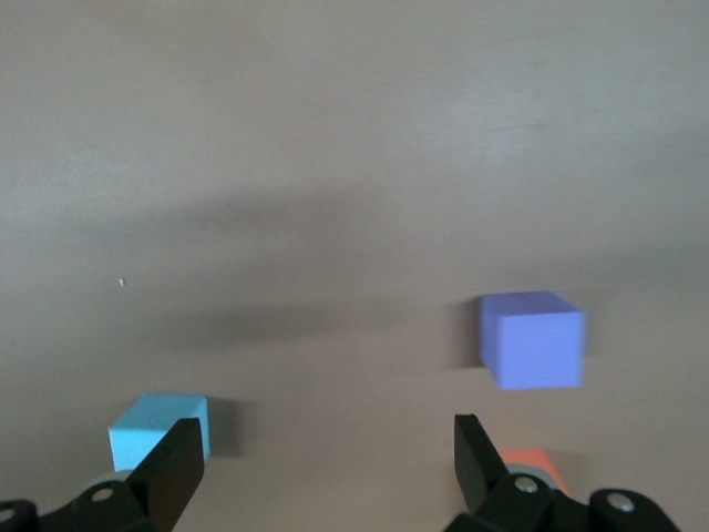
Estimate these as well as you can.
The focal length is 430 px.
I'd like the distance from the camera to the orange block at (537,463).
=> about 39.4 cm
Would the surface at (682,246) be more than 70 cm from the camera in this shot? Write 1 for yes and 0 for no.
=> 0
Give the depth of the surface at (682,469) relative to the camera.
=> about 41.0 cm
